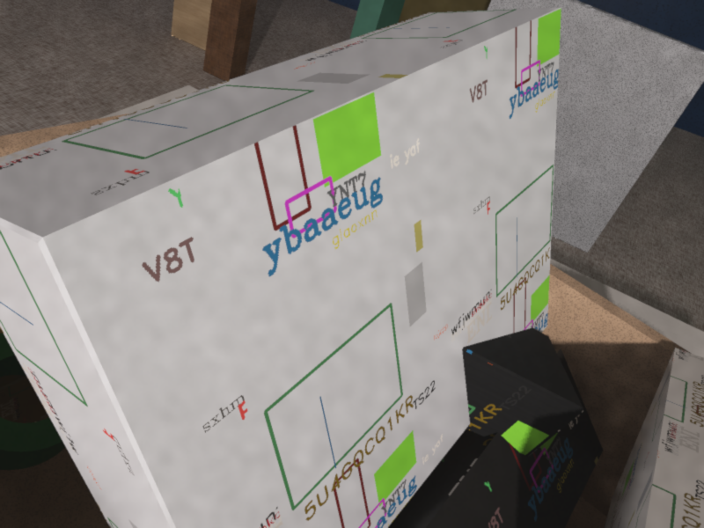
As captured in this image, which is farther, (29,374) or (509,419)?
(509,419)

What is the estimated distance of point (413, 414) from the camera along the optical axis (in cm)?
19.7

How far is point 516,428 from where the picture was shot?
0.787 feet

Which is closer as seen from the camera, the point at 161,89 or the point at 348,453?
the point at 348,453

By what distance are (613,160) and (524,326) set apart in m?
1.683

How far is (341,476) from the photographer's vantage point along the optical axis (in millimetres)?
170

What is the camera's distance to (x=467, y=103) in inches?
6.95

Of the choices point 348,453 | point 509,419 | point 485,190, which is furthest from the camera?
point 509,419

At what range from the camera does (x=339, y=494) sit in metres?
0.172

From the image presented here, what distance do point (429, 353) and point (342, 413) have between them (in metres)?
0.045

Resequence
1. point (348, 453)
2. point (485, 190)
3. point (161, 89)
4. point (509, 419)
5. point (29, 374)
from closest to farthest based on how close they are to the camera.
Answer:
point (29, 374) < point (348, 453) < point (485, 190) < point (509, 419) < point (161, 89)

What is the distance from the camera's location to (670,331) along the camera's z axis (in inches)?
20.67

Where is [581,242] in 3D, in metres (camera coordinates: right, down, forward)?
(0.767, -0.072, 1.905)

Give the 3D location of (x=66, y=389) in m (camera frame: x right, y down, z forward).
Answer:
(-0.063, 0.028, 0.126)

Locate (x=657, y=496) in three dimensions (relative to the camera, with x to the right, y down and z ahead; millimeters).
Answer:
(92, 70, 171)

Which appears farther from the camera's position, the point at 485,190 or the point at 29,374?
the point at 485,190

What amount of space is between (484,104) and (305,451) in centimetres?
12.0

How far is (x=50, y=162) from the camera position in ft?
0.407

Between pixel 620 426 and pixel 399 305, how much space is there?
210 mm

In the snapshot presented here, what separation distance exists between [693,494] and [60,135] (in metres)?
0.301

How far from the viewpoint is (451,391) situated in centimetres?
21.6

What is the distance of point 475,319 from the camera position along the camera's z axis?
0.218 metres

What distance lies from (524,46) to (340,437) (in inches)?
5.66
